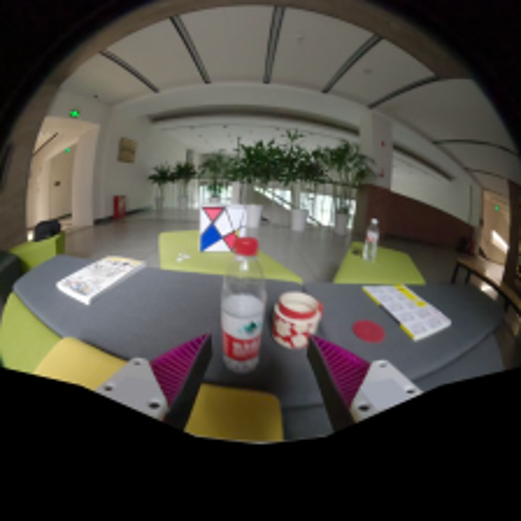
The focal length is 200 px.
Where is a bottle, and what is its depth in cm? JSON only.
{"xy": [243, 298], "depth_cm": 26.8}
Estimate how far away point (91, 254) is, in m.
1.889
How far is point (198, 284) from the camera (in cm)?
61.1
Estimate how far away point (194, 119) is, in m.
4.571
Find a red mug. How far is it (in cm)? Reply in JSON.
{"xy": [296, 315], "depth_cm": 35.7}
